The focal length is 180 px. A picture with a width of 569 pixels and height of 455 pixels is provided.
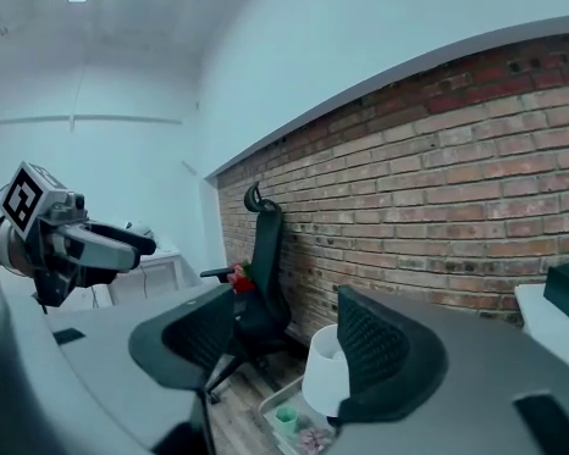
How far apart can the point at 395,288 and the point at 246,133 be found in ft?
3.908

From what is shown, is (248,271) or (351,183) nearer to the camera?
(351,183)

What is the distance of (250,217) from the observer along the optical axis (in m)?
1.499

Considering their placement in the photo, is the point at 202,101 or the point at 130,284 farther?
the point at 202,101

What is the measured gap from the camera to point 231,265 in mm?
2002

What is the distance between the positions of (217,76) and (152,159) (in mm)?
1139

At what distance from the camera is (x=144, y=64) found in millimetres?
1448

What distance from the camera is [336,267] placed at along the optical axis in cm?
88.7

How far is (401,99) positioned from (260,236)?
1.040m

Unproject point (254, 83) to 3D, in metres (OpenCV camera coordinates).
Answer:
(-0.197, -0.907, 0.953)

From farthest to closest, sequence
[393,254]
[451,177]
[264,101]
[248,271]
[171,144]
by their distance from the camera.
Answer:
1. [171,144]
2. [248,271]
3. [264,101]
4. [393,254]
5. [451,177]

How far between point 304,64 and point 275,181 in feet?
2.315

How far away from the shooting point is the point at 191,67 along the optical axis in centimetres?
183.2

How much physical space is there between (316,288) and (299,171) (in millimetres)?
655

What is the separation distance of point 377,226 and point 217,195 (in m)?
1.844

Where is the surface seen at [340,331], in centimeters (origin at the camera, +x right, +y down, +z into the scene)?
(3.0, 5.8, 9.6)

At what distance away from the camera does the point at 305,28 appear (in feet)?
1.873

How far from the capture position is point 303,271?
1084 millimetres

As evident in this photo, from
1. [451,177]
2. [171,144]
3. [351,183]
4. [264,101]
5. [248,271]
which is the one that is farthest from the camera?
[171,144]

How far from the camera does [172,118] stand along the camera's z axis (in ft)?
5.841

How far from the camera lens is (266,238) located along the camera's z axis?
41.38 inches

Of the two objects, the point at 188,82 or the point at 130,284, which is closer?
the point at 130,284

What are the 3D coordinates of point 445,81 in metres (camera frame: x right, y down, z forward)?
(0.535, -0.455, 0.369)
